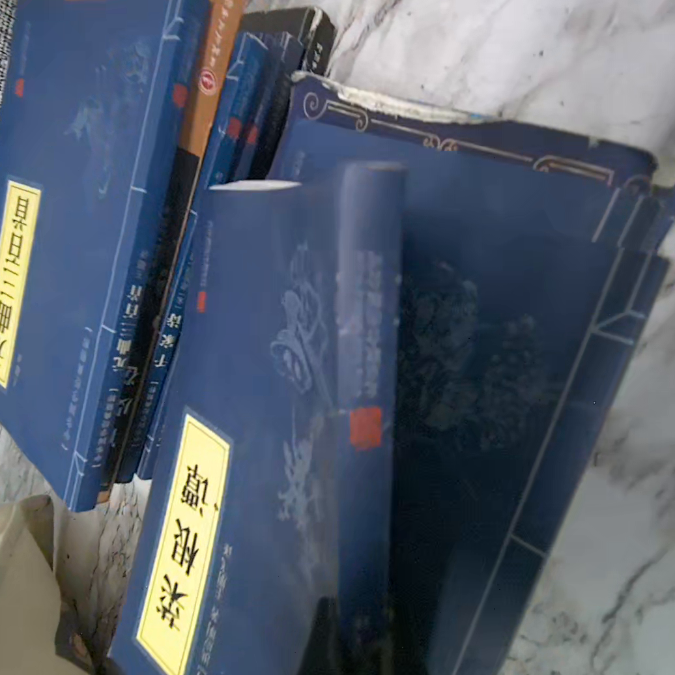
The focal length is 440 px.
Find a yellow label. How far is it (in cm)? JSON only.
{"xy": [201, 468], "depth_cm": 13.9}
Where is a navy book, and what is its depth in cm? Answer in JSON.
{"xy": [266, 528], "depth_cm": 11.4}
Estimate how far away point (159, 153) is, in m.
0.162
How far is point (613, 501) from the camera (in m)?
0.125
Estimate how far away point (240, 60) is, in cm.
16.6
